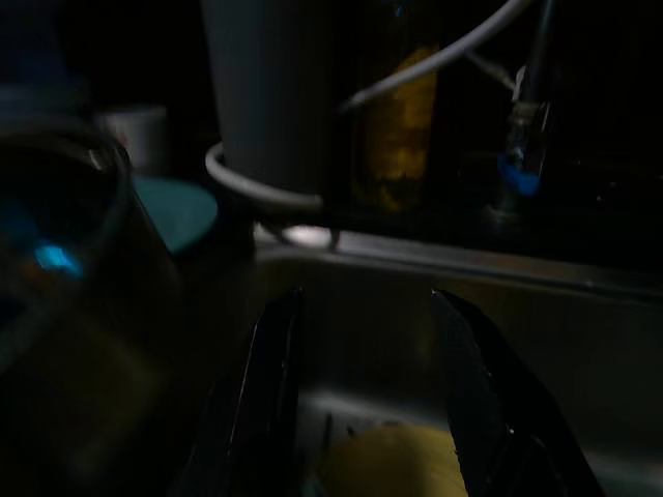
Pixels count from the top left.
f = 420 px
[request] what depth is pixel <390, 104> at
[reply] 16.1 in.
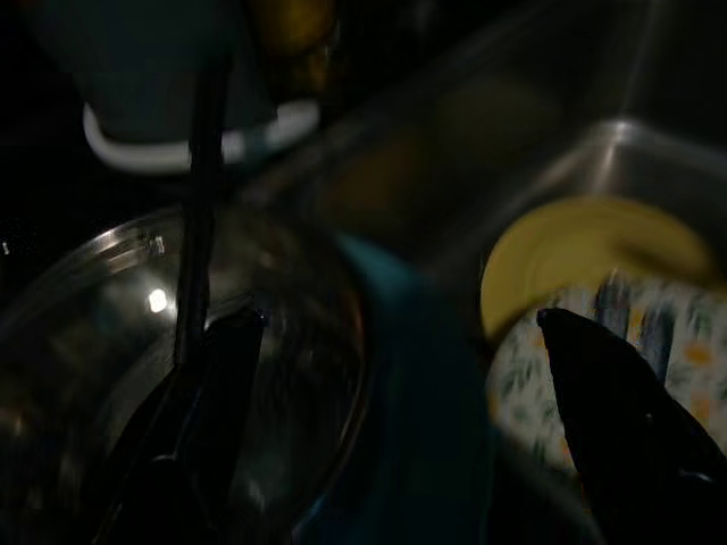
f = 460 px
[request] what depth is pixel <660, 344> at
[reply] 11.8 in.
